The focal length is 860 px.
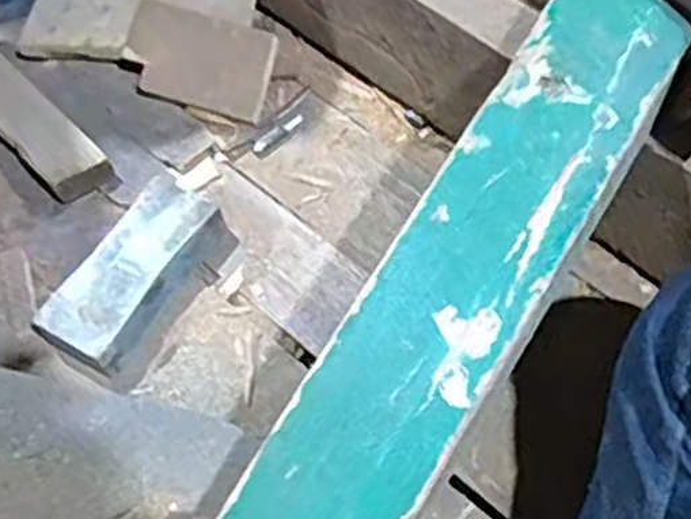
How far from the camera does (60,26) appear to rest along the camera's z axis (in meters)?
0.885

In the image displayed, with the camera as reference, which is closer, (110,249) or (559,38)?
(559,38)

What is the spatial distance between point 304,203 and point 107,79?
24.6 cm

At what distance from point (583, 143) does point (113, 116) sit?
475 mm

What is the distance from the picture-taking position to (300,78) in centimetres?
85.9

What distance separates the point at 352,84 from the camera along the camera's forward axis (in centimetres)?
84.1

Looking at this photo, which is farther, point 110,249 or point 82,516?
point 110,249

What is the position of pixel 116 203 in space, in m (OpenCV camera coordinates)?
(-0.205, -0.050, 0.789)

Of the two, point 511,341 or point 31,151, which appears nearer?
point 511,341

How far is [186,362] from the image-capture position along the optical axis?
0.702 m

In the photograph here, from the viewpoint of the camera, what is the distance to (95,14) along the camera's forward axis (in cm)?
88.8

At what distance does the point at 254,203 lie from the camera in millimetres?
781

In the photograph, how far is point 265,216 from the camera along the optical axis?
0.772m

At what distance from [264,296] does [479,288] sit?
10.11 inches

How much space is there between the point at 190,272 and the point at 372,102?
238 millimetres

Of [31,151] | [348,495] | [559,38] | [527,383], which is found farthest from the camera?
[31,151]

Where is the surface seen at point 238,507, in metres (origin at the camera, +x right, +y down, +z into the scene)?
(-0.061, 0.141, 0.487)

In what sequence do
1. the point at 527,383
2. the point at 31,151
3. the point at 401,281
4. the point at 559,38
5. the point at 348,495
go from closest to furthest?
the point at 348,495 → the point at 401,281 → the point at 559,38 → the point at 527,383 → the point at 31,151

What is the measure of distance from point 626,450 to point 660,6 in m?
0.307

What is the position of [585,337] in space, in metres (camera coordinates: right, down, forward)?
(0.199, 0.065, 0.704)

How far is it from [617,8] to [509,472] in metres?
0.340

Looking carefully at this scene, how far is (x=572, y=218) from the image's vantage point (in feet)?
1.763

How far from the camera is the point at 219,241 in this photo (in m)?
0.752
